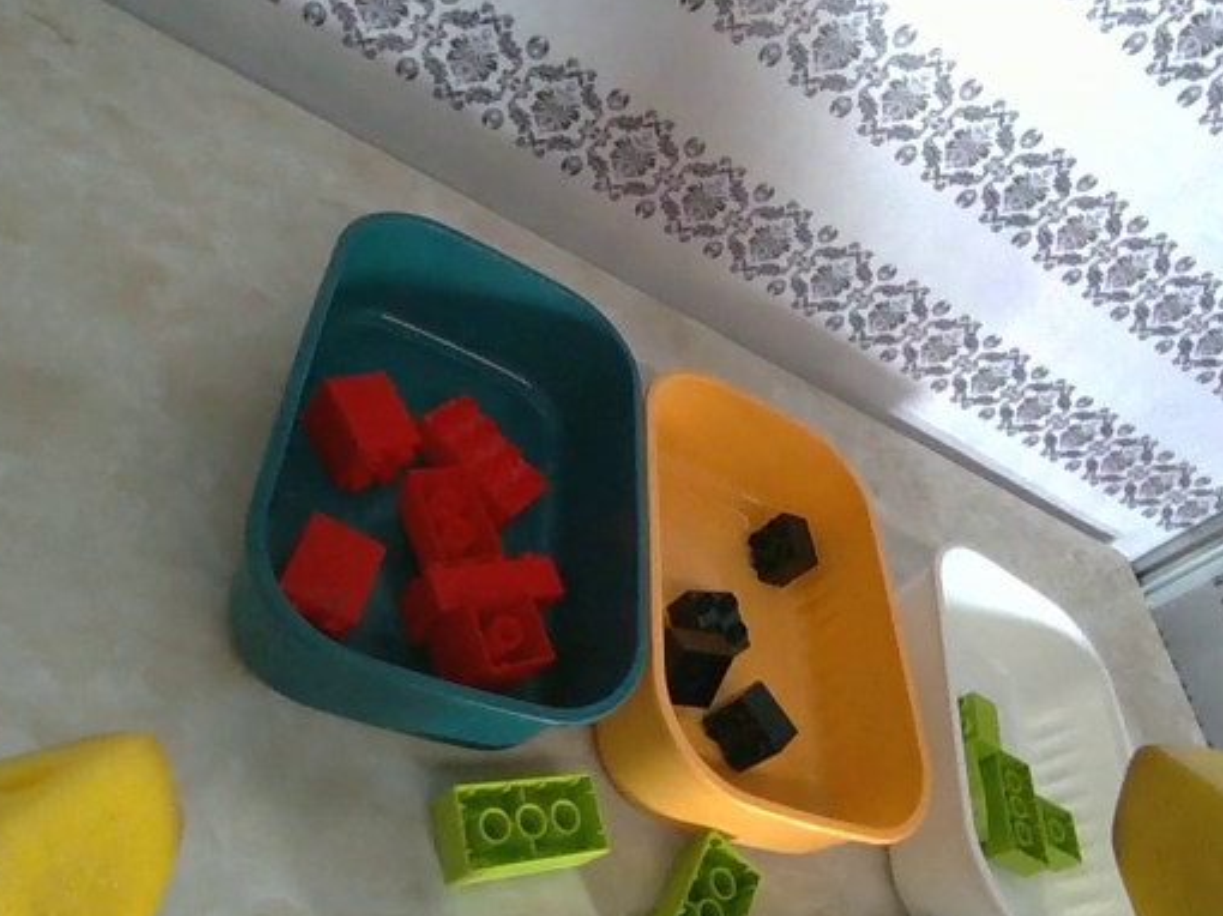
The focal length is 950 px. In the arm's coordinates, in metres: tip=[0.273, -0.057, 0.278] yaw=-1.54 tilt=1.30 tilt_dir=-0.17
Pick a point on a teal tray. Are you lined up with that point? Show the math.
Teal tray: pixel (499, 351)
Going straight down, the gripper lands: below the picture
Gap right in the picture ~ 0.075 m
Gap up in the picture ~ 0.355 m
Picture right, in the arm's axes = (cos(yaw), sin(yaw)) = (cos(-1.54), sin(-1.54)) = (0.031, -1.000)
Picture up, in the arm's axes = (-sin(yaw), cos(yaw)) = (1.000, 0.031)
Move = gap right * picture right + gap up * picture up = 0.075 * (0.031, -1.000) + 0.355 * (1.000, 0.031) = (0.357, -0.064) m
New position = tip + move = (0.273, -0.057) + (0.357, -0.064) = (0.630, -0.121) m
Length of the move = sqrt(0.357**2 + (-0.064)**2) = 0.363 m
Lined up (within 0.02 m)? 0.363 >= 0.02, so no
